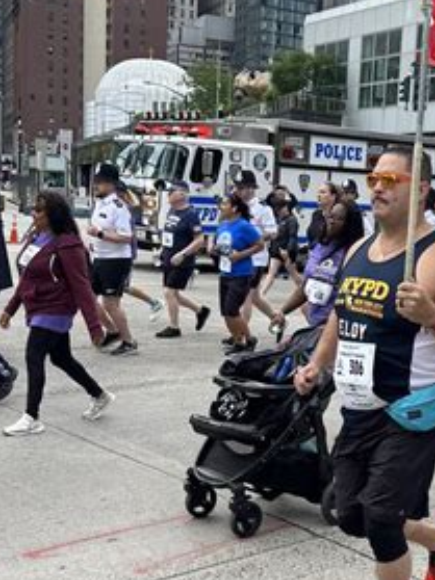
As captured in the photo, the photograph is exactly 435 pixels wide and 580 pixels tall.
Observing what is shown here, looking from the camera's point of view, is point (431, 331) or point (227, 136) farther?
point (227, 136)

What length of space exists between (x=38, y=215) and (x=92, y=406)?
1532mm

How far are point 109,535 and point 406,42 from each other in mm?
57173

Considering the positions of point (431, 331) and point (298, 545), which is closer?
point (431, 331)

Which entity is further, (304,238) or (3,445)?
(304,238)

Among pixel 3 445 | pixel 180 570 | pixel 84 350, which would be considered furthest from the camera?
pixel 84 350

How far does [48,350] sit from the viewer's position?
7.12 meters

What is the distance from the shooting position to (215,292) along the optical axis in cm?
1742

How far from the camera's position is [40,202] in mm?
7139

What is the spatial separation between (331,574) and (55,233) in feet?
11.6

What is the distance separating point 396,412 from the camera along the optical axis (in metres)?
3.49

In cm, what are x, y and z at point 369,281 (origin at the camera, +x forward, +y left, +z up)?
(364, -56, 3)

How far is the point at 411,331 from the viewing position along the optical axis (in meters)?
3.55

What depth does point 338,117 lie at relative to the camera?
215 feet

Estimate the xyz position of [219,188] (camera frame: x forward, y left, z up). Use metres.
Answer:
(22.52, -0.07, 2.26)

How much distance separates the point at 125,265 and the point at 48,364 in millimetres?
1609

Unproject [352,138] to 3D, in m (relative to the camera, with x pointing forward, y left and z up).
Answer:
(25.36, -3.45, 3.85)

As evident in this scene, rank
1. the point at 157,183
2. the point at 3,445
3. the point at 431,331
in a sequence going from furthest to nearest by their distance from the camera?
1. the point at 157,183
2. the point at 3,445
3. the point at 431,331

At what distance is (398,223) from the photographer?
3.66 m

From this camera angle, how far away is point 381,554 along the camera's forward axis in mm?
3587

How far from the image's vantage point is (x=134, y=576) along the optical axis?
452 centimetres

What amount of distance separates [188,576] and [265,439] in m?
0.94

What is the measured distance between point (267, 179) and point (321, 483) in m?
18.7
